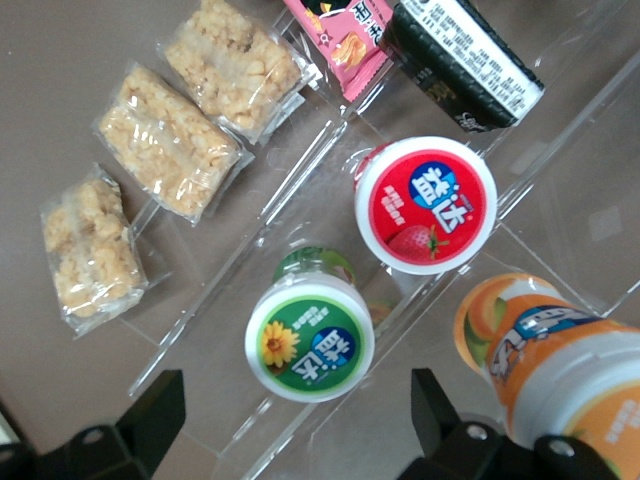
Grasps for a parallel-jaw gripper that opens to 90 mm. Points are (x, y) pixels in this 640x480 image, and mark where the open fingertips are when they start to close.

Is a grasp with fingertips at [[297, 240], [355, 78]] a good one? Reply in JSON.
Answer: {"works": false, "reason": "slips"}

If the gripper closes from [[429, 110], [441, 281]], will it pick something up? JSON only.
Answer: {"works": true}

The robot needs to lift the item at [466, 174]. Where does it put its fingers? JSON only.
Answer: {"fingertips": [[376, 274], [449, 122]]}

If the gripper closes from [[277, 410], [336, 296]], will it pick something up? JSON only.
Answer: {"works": false, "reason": "finger_hits_object"}

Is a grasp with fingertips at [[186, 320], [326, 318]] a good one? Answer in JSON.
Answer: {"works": false, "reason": "finger_hits_object"}

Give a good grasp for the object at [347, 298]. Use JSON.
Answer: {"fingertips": [[236, 308], [388, 326]]}

